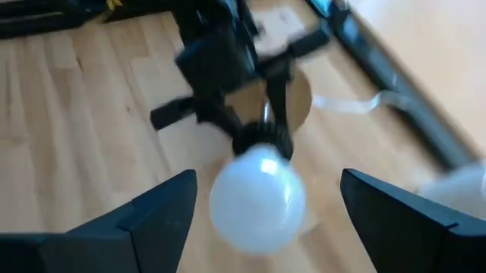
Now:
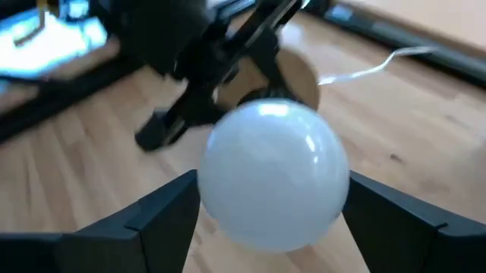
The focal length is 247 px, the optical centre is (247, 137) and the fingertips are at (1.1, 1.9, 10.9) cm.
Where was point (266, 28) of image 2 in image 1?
[287, 62]
